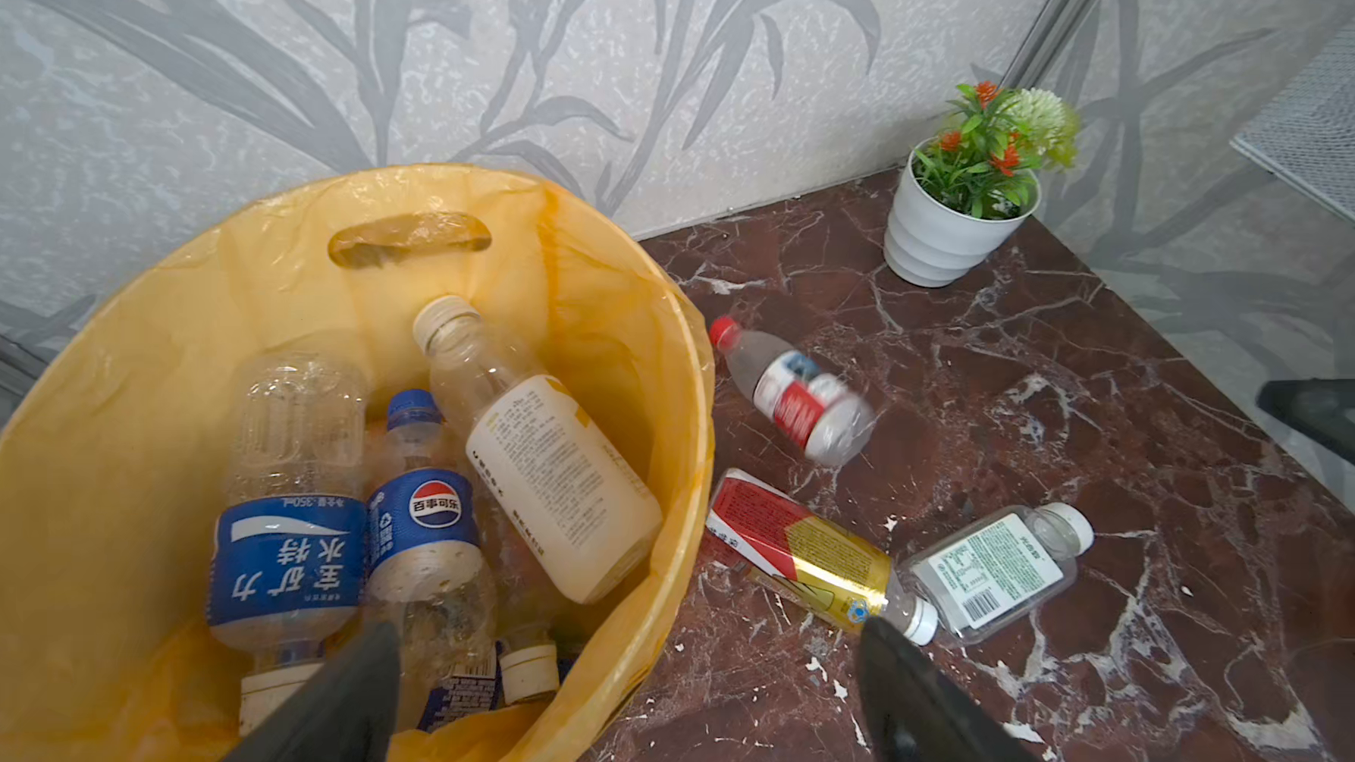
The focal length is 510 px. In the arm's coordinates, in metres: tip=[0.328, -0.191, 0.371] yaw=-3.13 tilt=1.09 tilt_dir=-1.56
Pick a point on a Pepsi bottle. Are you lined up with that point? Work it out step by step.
Pepsi bottle: pixel (422, 530)
Where the gripper would land if lowered straight down: (623, 687)
Error right in the image: about -0.101 m
Error up in the image: about 0.071 m
Image right, in the arm's axes = (cos(yaw), sin(yaw)) = (cos(-3.13), sin(-3.13)) = (-1.000, -0.012)
Image up, in the arm's axes = (-sin(yaw), cos(yaw)) = (0.012, -1.000)
Move = error right * image right + error up * image up = -0.101 * (-1.000, -0.012) + 0.071 * (0.012, -1.000) = (0.102, -0.070) m
Goal = tip + move = (0.328, -0.191) + (0.102, -0.070) = (0.430, -0.261) m
Length of the move = sqrt(0.102^2 + (-0.070)^2) = 0.124 m
Lined up (within 0.02 m)? 0.124 >= 0.02, so no
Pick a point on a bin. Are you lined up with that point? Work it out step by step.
Bin: pixel (689, 394)
Where the gripper would land if lowered straight down: (623, 687)
Error right in the image: about 0.026 m
Error up in the image: about 0.094 m
Image right, in the arm's axes = (cos(yaw), sin(yaw)) = (cos(-3.13), sin(-3.13)) = (-1.000, -0.012)
Image up, in the arm's axes = (-sin(yaw), cos(yaw)) = (0.012, -1.000)
Move = error right * image right + error up * image up = 0.026 * (-1.000, -0.012) + 0.094 * (0.012, -1.000) = (-0.025, -0.094) m
Goal = tip + move = (0.328, -0.191) + (-0.025, -0.094) = (0.303, -0.285) m
Length of the move = sqrt((-0.025)^2 + (-0.094)^2) = 0.097 m
Lined up (within 0.02 m)? 0.097 >= 0.02, so no
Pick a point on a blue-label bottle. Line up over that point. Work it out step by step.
Blue-label bottle: pixel (286, 537)
Where the gripper would land if lowered straight down: (623, 687)
Error right in the image: about -0.150 m
Error up in the image: about 0.060 m
Image right, in the arm's axes = (cos(yaw), sin(yaw)) = (cos(-3.13), sin(-3.13)) = (-1.000, -0.012)
Image up, in the arm's axes = (-sin(yaw), cos(yaw)) = (0.012, -1.000)
Move = error right * image right + error up * image up = -0.150 * (-1.000, -0.012) + 0.060 * (0.012, -1.000) = (0.151, -0.058) m
Goal = tip + move = (0.328, -0.191) + (0.151, -0.058) = (0.479, -0.249) m
Length of the move = sqrt(0.151^2 + (-0.058)^2) = 0.162 m
Lined up to begin with (within 0.02 m)? 0.162 >= 0.02, so no
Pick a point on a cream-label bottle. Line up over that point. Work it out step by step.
Cream-label bottle: pixel (556, 483)
Where the gripper would land if lowered straight down: (623, 687)
Error right in the image: about -0.033 m
Error up in the image: about 0.087 m
Image right, in the arm's axes = (cos(yaw), sin(yaw)) = (cos(-3.13), sin(-3.13)) = (-1.000, -0.012)
Image up, in the arm's axes = (-sin(yaw), cos(yaw)) = (0.012, -1.000)
Move = error right * image right + error up * image up = -0.033 * (-1.000, -0.012) + 0.087 * (0.012, -1.000) = (0.034, -0.087) m
Goal = tip + move = (0.328, -0.191) + (0.034, -0.087) = (0.362, -0.278) m
Length of the move = sqrt(0.034^2 + (-0.087)^2) = 0.093 m
Lined up to begin with (within 0.02 m)? 0.093 >= 0.02, so no
